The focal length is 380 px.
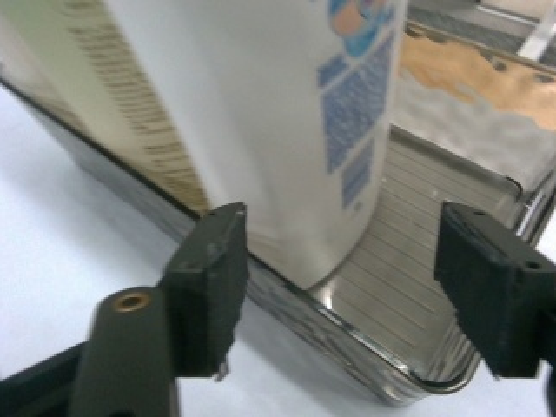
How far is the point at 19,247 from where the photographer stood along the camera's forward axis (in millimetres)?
239

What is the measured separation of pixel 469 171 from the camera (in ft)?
0.740

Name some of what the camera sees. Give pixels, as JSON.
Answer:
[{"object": "white bottle", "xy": [291, 113]}]

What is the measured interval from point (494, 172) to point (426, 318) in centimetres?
10.4

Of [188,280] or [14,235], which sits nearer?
[188,280]

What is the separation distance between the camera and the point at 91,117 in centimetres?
15.0

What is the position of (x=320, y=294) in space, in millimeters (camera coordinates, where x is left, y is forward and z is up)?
(-23, 199, -46)

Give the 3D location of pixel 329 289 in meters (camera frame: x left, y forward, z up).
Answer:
(-0.028, 0.200, -0.043)

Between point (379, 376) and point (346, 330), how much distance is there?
0.102ft

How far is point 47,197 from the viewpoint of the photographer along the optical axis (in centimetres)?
25.8

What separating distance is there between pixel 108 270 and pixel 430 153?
0.207 meters

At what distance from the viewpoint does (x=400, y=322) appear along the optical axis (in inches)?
7.30

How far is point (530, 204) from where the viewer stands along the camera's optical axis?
6.65 inches

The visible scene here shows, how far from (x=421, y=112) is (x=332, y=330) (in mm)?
163

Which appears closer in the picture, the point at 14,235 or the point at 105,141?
the point at 105,141

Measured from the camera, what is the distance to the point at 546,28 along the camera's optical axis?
1.189m

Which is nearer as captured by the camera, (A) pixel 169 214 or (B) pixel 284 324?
(A) pixel 169 214

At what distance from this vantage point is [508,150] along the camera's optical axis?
0.206 metres
